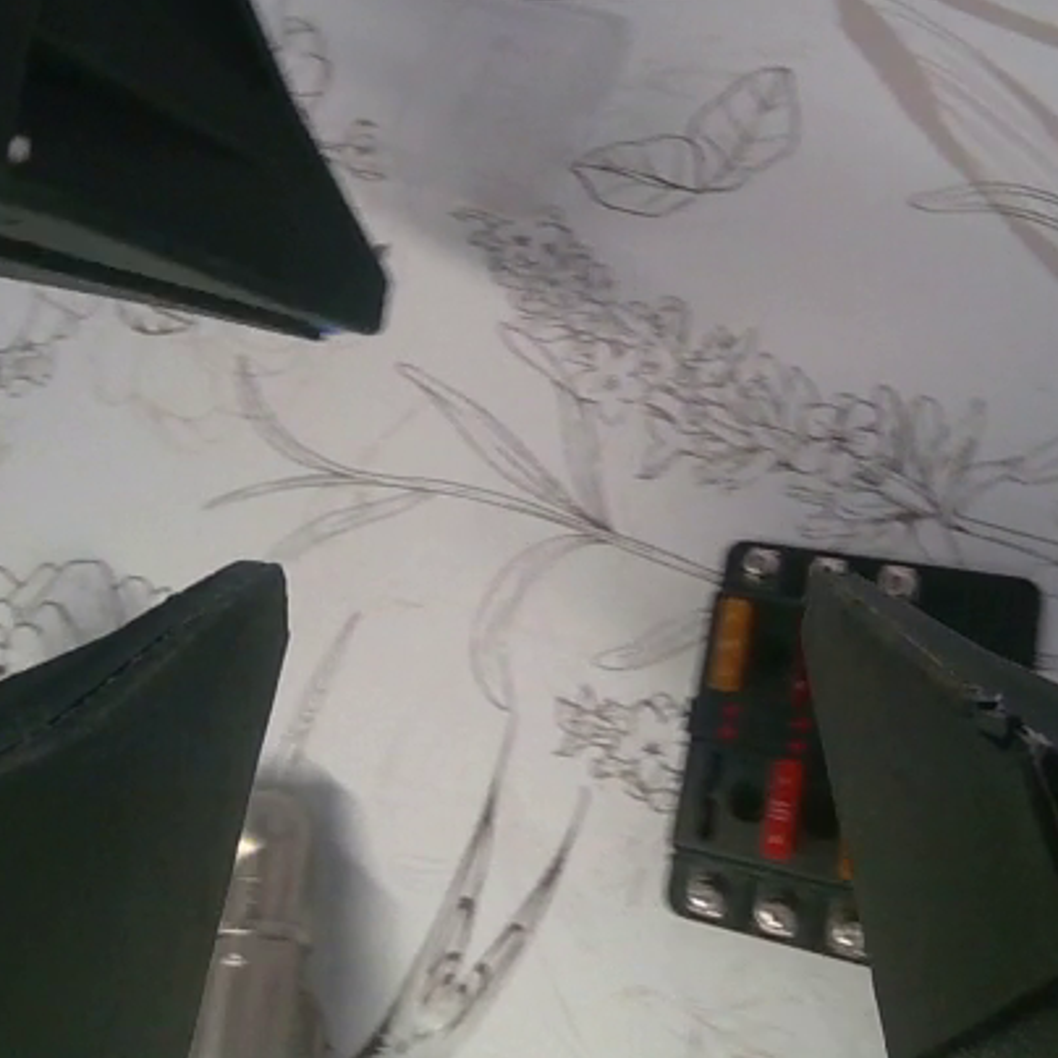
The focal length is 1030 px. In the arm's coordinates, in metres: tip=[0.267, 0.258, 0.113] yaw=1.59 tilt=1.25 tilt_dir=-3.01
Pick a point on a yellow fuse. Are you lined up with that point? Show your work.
Yellow fuse: pixel (734, 629)
Spot straight below the gripper: (676, 692)
Gap right in the image ≈ 0.019 m
Gap up in the image ≈ 0.009 m
Image right, in the arm's axes = (cos(yaw), sin(yaw)) = (cos(1.59), sin(1.59)) = (-0.019, 1.000)
Image up, in the arm's axes = (-sin(yaw), cos(yaw)) = (-1.000, -0.019)
Move = gap right × image right + gap up × image up = 0.019 × (-0.019, 1.000) + 0.009 × (-1.000, -0.019) = (-0.009, 0.019) m
Target = tip + move = (0.267, 0.258) + (-0.009, 0.019) = (0.258, 0.277) m
Length of the move = √((-0.009)² + 0.019²) = 0.021 m
Lined up (within 0.02 m)? 0.021 ≥ 0.02, so no
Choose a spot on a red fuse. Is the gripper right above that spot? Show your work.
Red fuse: pixel (779, 834)
Spot straight below the gripper: (676, 692)
Gap right in the image ≈ 0.025 m
Gap up in the image ≈ -0.032 m
Image right, in the arm's axes = (cos(yaw), sin(yaw)) = (cos(1.59), sin(1.59)) = (-0.019, 1.000)
Image up, in the arm's axes = (-sin(yaw), cos(yaw)) = (-1.000, -0.019)
Move = gap right × image right + gap up × image up = 0.025 × (-0.019, 1.000) + (-0.032) × (-1.000, -0.019) = (0.032, 0.026) m
Target = tip + move = (0.267, 0.258) + (0.032, 0.026) = (0.299, 0.284) m
Length of the move = √(0.032² + 0.026²) = 0.041 m
Lined up (within 0.02 m)? 0.041 ≥ 0.02, so no
